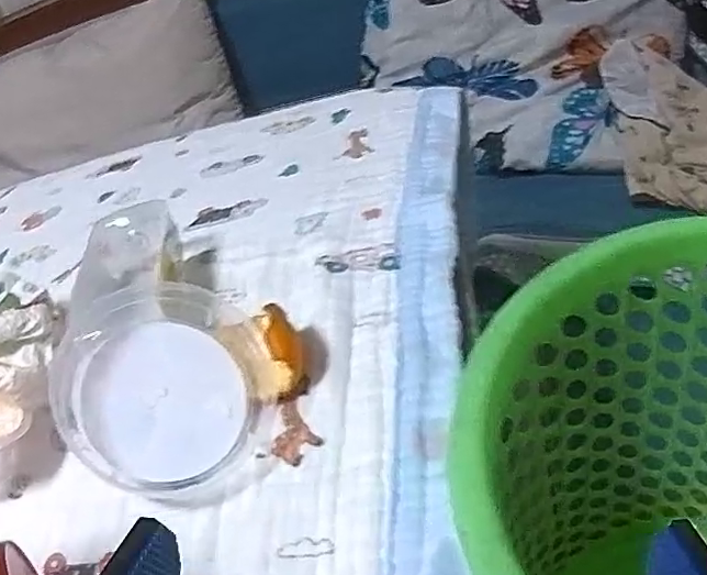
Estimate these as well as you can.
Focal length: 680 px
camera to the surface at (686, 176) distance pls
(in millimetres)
Depth: 901 mm.
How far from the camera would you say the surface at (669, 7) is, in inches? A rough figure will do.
Close to 42 in.
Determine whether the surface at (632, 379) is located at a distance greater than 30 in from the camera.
No
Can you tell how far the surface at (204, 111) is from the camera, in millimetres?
1233 mm.
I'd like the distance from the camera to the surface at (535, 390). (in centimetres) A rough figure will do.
The depth is 29 cm.
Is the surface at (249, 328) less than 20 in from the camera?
Yes
